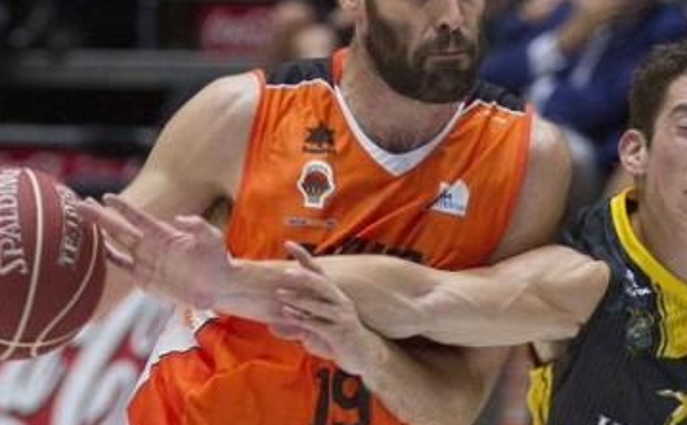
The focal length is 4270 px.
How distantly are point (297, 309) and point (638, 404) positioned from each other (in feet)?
3.67

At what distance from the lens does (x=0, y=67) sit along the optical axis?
60.8ft

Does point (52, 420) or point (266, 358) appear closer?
point (266, 358)

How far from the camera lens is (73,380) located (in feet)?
48.0

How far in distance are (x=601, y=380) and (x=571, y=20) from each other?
19.7 feet

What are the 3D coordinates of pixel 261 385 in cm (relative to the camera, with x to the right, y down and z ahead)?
(-17, 36, 877)

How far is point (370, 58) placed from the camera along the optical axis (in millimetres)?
8866

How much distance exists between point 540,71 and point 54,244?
653 centimetres

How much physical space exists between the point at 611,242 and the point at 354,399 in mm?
640

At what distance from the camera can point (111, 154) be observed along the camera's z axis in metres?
16.6

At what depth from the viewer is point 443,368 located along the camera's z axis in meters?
8.86

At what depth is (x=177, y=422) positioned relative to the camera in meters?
8.97

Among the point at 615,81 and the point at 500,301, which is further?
the point at 615,81

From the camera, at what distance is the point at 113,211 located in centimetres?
796

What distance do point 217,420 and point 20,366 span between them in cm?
600

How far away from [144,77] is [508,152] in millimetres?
9558

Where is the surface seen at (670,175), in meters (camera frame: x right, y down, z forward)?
(0.66, -0.08, 8.66)

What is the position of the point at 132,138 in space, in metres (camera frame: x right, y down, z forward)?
(-0.81, -0.28, 16.41)

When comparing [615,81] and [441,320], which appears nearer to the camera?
[441,320]

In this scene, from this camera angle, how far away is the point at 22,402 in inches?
579

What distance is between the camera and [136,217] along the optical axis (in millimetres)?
7859
